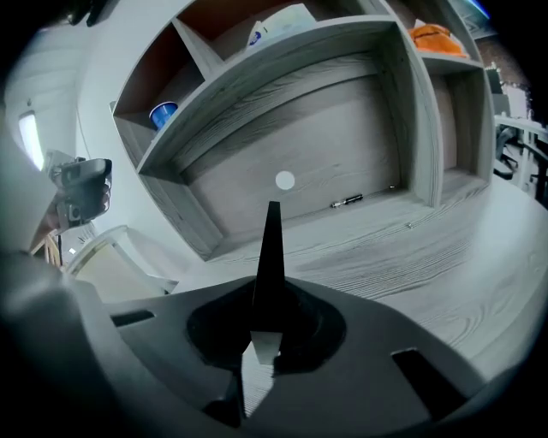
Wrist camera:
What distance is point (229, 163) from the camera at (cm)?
33.3 centimeters.
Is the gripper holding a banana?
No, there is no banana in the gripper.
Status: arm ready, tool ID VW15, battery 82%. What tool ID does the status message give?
VW15
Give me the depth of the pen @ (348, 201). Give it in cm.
31.5 centimeters.
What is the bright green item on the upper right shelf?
It's orange, not green.
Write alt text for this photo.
A fisheye wrist-camera view shows a pale wood-grain desk with built-in shelves, seen past a dark gripper.
